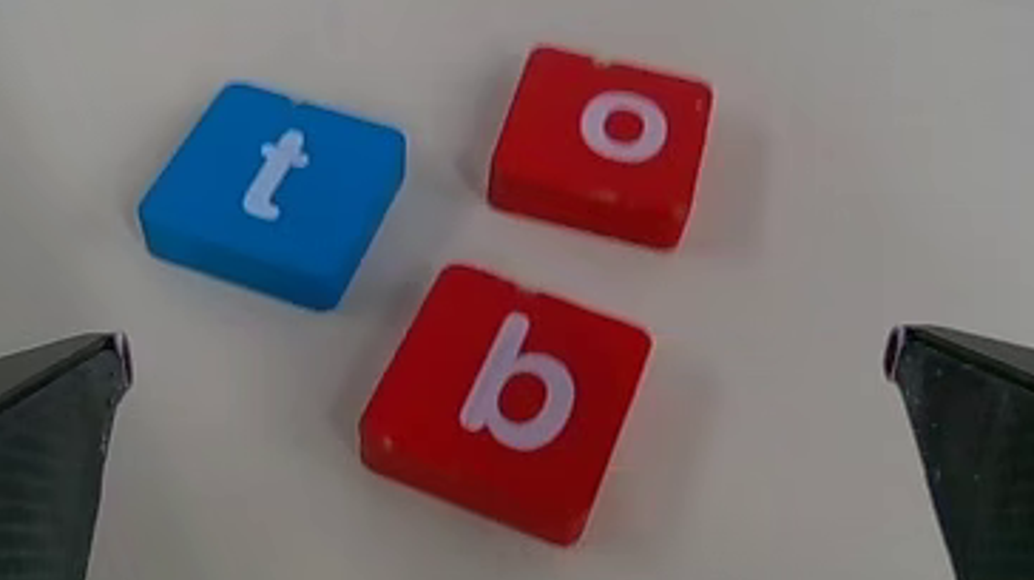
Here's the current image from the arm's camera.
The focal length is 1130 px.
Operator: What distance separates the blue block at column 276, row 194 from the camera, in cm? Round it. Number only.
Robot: 16
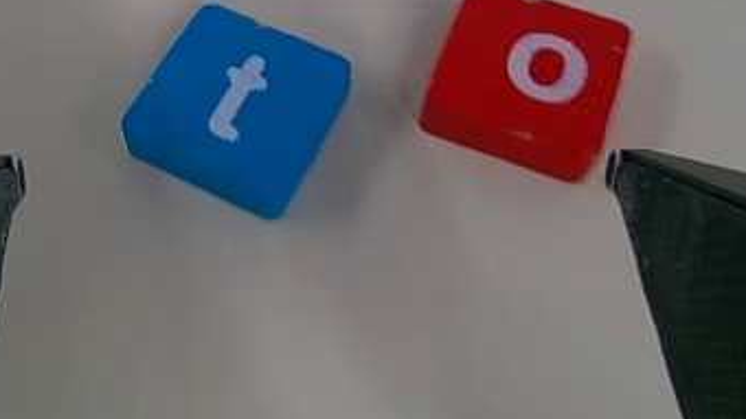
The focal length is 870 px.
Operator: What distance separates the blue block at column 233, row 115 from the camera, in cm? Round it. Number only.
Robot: 14
